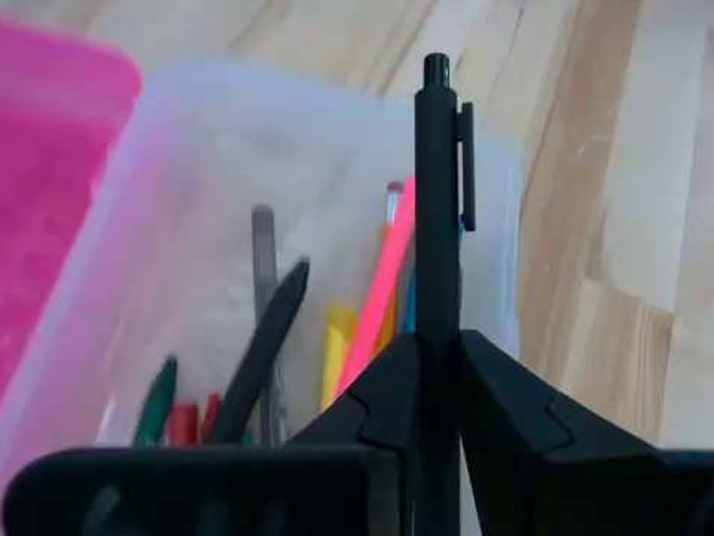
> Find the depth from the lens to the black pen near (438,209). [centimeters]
10.3 centimeters
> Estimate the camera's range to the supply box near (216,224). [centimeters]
18.4 centimeters
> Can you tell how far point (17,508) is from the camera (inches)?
1.5 inches
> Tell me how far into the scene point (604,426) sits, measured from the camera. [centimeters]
6.2 centimeters
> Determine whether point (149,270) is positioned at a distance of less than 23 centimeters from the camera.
yep
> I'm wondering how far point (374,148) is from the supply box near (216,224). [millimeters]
75 millimeters
